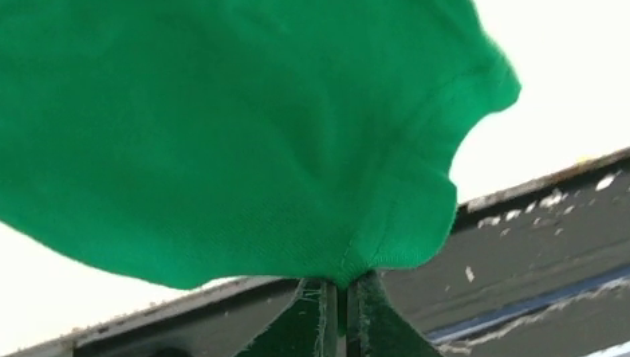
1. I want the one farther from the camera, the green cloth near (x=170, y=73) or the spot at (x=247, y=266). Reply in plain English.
Comparing the green cloth near (x=170, y=73) with the spot at (x=247, y=266), the object at greater depth is the spot at (x=247, y=266).
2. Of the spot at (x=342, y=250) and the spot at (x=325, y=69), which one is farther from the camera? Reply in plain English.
Of the spot at (x=325, y=69) and the spot at (x=342, y=250), the one with the larger depth is the spot at (x=342, y=250).
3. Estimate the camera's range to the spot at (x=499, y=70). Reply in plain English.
The spot at (x=499, y=70) appears at a camera distance of 19.8 cm.
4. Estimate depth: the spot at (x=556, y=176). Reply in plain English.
Relative to the camera, the spot at (x=556, y=176) sits at a depth of 23.6 cm.
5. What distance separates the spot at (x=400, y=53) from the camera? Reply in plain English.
Measured from the camera, the spot at (x=400, y=53) is 19.0 cm away.
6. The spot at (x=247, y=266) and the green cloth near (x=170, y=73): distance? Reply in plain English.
Straight-line distance, the spot at (x=247, y=266) to the green cloth near (x=170, y=73): 7.9 cm.
